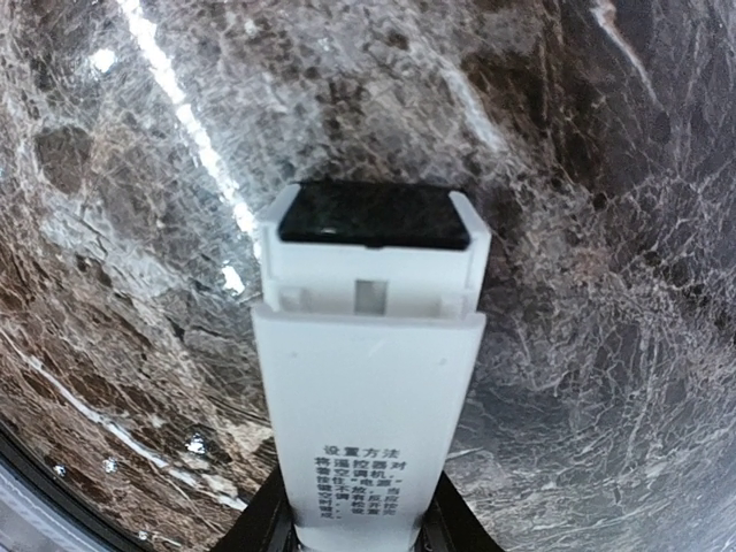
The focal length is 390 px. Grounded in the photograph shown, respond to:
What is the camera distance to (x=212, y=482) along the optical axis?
11.6 cm

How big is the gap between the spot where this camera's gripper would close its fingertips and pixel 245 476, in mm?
42

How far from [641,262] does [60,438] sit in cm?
19.6

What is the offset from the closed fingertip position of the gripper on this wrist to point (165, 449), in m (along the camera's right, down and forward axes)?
(-0.062, 0.003, 0.015)

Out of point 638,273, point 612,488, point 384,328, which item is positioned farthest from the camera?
point 612,488

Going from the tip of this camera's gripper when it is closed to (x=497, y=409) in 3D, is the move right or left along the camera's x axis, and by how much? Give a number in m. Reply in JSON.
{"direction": "right", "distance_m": 0.036}

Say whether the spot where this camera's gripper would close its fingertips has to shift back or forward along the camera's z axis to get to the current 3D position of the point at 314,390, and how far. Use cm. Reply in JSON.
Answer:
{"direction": "back", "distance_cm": 3.7}

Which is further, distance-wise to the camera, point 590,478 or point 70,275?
point 590,478

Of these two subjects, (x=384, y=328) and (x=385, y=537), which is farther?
(x=385, y=537)

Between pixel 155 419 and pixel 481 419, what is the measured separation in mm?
92

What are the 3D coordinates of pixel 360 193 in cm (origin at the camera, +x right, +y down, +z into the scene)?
(0.1, -1.3, 6.3)

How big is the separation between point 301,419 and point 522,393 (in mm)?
59

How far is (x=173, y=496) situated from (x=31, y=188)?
4.69 inches

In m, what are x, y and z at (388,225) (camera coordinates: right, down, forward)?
(0.004, -0.007, 0.052)

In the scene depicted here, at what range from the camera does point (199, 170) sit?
6.7 cm

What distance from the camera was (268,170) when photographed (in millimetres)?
67

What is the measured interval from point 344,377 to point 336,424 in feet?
0.035

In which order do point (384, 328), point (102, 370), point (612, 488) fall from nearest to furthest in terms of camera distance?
point (384, 328) < point (102, 370) < point (612, 488)

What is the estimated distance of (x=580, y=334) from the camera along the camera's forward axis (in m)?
0.081

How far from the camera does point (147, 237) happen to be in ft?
0.241

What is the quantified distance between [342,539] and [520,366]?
60 millimetres

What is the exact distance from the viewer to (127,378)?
0.094 m

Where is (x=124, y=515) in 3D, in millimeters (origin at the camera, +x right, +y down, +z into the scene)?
(-111, 114, 142)

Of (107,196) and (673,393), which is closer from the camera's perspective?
(107,196)

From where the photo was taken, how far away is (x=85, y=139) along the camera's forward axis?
0.064 metres

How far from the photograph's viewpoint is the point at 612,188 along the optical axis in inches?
2.54

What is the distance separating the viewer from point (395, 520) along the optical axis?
0.075 m
